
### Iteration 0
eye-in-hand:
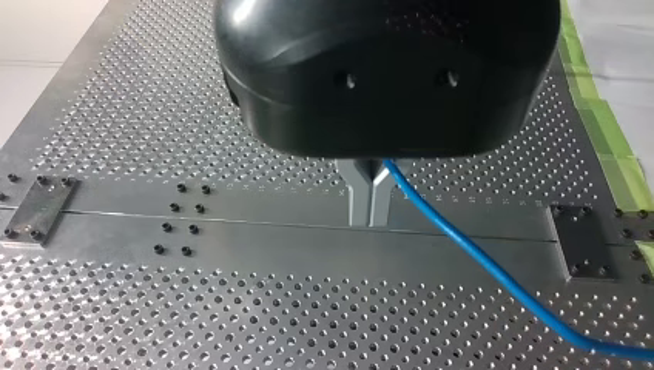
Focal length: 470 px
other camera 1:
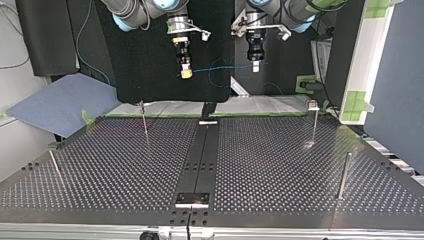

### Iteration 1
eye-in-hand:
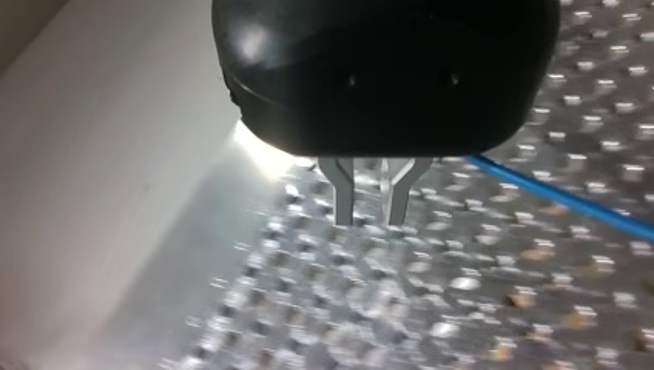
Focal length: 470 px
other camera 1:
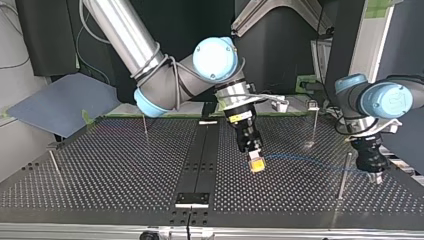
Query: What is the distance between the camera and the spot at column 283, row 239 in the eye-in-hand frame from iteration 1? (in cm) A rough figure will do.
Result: The spot at column 283, row 239 in the eye-in-hand frame from iteration 1 sits about 22 cm away.
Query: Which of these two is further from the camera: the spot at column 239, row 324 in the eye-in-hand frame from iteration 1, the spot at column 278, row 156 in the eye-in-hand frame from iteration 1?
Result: The spot at column 278, row 156 in the eye-in-hand frame from iteration 1 is the farther one.
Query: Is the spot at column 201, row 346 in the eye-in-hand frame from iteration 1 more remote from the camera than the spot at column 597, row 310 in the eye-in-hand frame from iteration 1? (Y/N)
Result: Y
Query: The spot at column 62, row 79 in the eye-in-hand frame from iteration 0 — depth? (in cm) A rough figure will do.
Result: Somewhere near 71 cm.
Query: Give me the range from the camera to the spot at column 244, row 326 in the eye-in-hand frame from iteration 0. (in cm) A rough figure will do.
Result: The camera is 47 cm from the spot at column 244, row 326 in the eye-in-hand frame from iteration 0.
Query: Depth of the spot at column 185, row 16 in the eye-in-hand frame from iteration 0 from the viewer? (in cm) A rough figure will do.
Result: 83 cm from the camera.
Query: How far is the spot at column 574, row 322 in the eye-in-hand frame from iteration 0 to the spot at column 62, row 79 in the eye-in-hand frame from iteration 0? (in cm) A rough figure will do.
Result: Roughly 76 cm.
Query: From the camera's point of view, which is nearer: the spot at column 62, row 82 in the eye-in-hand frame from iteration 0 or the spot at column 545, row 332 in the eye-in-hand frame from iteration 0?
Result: the spot at column 545, row 332 in the eye-in-hand frame from iteration 0
